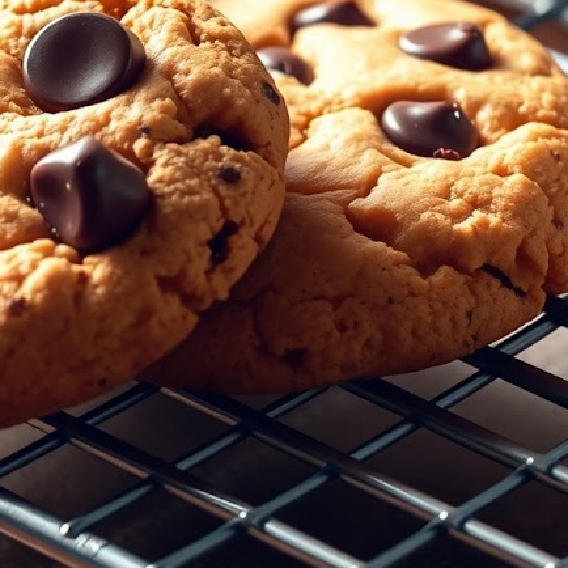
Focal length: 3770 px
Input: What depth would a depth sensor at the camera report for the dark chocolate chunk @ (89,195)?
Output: The camera is 16.7 inches from the dark chocolate chunk @ (89,195).
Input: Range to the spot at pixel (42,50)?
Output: It's about 17.4 inches away.
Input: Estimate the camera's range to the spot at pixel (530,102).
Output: Around 18.3 inches.
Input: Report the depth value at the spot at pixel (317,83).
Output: 18.6 inches from the camera.
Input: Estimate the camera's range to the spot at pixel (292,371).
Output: The spot at pixel (292,371) sits about 17.2 inches away.
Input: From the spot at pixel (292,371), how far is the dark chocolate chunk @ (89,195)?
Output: 1.4 inches or so.
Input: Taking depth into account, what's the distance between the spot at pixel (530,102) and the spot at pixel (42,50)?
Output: Best guess: 2.6 inches.
